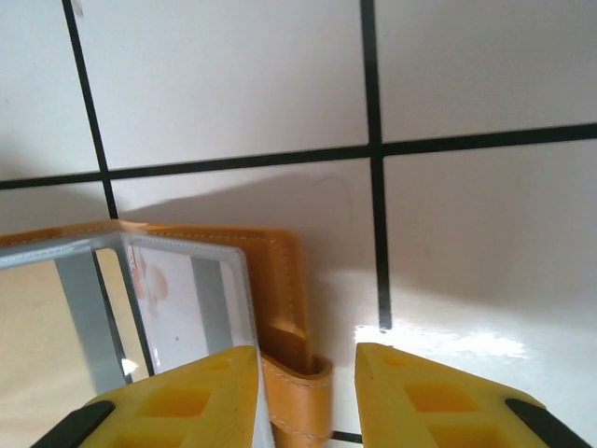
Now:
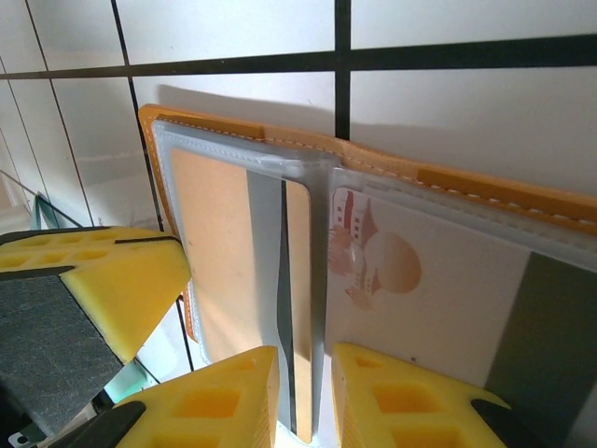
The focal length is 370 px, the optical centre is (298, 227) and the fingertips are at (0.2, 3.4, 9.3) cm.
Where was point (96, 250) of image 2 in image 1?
out of view
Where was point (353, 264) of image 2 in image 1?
[144, 289]
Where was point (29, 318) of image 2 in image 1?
out of view
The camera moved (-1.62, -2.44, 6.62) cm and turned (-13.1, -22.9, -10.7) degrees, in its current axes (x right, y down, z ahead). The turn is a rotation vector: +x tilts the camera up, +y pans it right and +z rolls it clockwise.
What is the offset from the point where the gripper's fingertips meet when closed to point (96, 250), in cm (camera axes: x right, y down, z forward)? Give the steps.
Match in image 1: out of view, so can't triangulate
Estimated depth ≈ 12.4 cm
Right of the camera = (x - centre x) * depth / focal length = (96 - 298) * 12.4 / 370 = -6.8 cm
Down from the camera = (y - centre y) * depth / focal length = (250 - 227) * 12.4 / 370 = 0.8 cm
From the fingertips = (right, down, depth) - fingertips = (-6.8, 0.8, 12.4) - (0.2, 3.4, 9.3) = (-7.0, -2.6, 3.1) cm
Would the fingertips close on that exact spot? no
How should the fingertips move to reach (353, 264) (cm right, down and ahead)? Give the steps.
Match in image 1: (144, 289)
Lens distortion: small
Corrected for the turn = (144, 289) rotated by (13.1, 22.9, 10.7) degrees = (300, 188)
Parallax in y = 188 - 264 = -76 px
Pixels from centre = 188 - 227 = -39 px
Depth = (focal length * move down - pixels from centre * move ahead) / parallax = (370 * (-2.44) - (-39) * 6.62) / (-76) = (-902.8 - (-258.18)) / (-76) = -644.62 / (-76) = 8.5 cm
Right of the camera = (x - centre x) * depth / focal length = (353 - 298) * 8.5 / 370 = 1.3 cm
Down from the camera = (y - centre y) * depth / focal length = (264 - 227) * 8.5 / 370 = 0.8 cm
From the fingertips = (right, down, depth) - fingertips = (1.3, 0.8, 8.5) - (0.2, 3.4, 9.3) = (1.1, -2.6, -0.8) cm
Would the fingertips close on that exact spot? no
